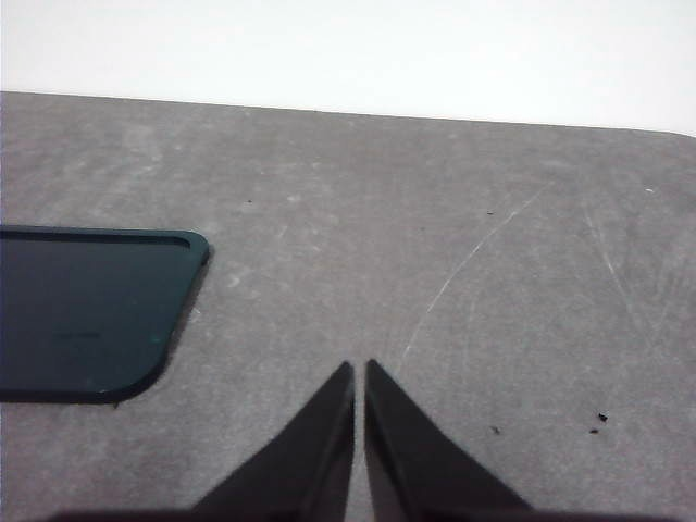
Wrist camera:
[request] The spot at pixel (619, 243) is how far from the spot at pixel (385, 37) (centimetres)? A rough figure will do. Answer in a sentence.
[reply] My estimate is 39cm.
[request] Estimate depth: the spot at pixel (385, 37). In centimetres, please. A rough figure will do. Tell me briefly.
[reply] Around 64cm.
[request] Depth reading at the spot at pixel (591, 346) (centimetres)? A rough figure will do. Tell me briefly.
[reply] Looks like 31cm.
